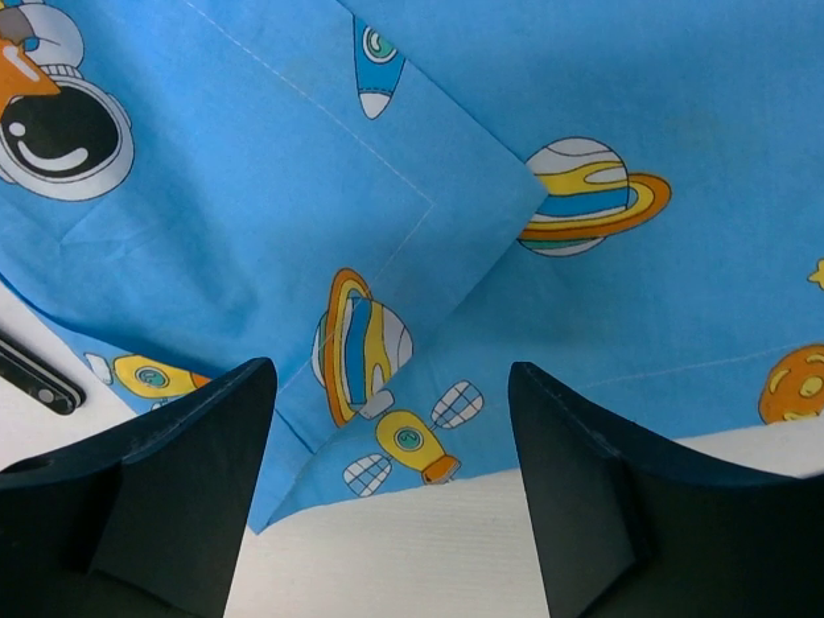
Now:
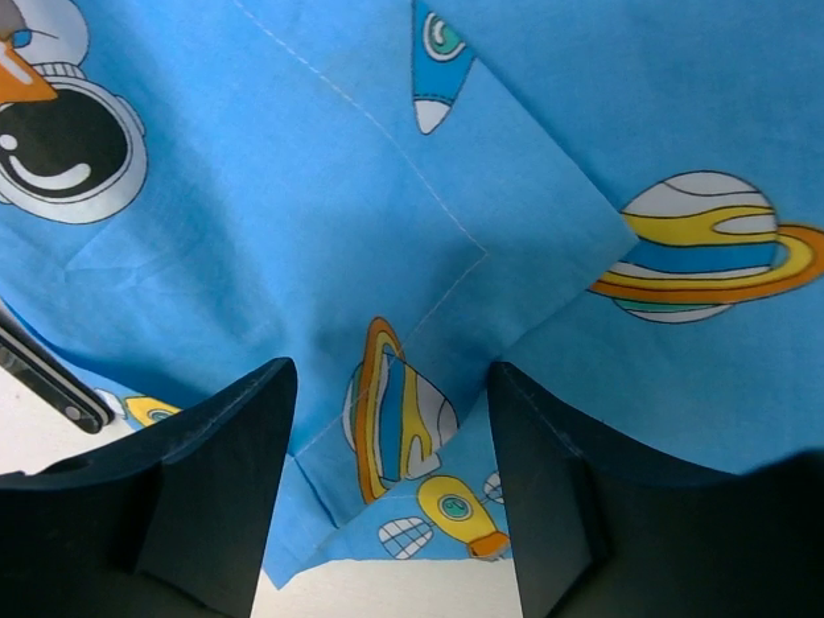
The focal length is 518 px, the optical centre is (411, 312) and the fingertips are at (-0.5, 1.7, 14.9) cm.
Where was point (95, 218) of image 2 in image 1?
[90, 196]
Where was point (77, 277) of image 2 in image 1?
[71, 250]
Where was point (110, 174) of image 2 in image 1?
[104, 158]
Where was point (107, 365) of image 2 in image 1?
[97, 330]
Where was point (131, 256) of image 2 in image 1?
[121, 230]
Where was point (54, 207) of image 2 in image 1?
[54, 186]
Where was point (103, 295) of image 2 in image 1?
[94, 266]
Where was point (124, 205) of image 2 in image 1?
[116, 184]
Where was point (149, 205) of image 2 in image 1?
[137, 185]
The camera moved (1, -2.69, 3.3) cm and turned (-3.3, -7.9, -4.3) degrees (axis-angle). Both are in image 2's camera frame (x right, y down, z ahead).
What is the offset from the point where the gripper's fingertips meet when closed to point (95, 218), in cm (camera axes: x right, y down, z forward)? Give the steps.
In image 1: (90, 196)
Lens distortion: small
Without the rotation = (90, 196) rotated by (3.3, 7.9, 4.3) degrees = (187, 154)
Parallax in x = 187 - 95 = 92 px
Pixels from centre = 187 - 411 = -224 px
Depth = (focal length * move right - pixels from centre * move ahead) / parallax = (518 * 1 - (-224) * 3.3) / 92 = (518 - (-739.2)) / 92 = 1257.2 / 92 = 13.7 cm
Right of the camera = (x - centre x) * depth / focal length = (95 - 411) * 13.7 / 518 = -8.4 cm
Down from the camera = (y - centre y) * depth / focal length = (218 - 312) * 13.7 / 518 = -2.5 cm
From the fingertips = (right, down, depth) - fingertips = (-8.4, -2.5, 13.7) - (-0.5, 1.7, 14.9) = (-7.9, -4.2, -1.2) cm
Would the fingertips close on that exact spot? no
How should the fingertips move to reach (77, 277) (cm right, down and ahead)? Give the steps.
In image 1: (71, 250)
Lens distortion: small
Without the rotation = (71, 250) rotated by (3.3, 7.9, 4.3) degrees = (169, 204)
Parallax in x = 169 - 77 = 92 px
Pixels from centre = 169 - 411 = -242 px
Depth = (focal length * move right - pixels from centre * move ahead) / parallax = (518 * 1 - (-242) * 3.3) / 92 = (518 - (-798.6)) / 92 = 1316.6 / 92 = 14.3 cm
Right of the camera = (x - centre x) * depth / focal length = (77 - 411) * 14.3 / 518 = -9.2 cm
Down from the camera = (y - centre y) * depth / focal length = (277 - 312) * 14.3 / 518 = -1.0 cm
From the fingertips = (right, down, depth) - fingertips = (-9.2, -1.0, 14.3) - (-0.5, 1.7, 14.9) = (-8.7, -2.7, -0.6) cm
Would the fingertips close on that exact spot? no
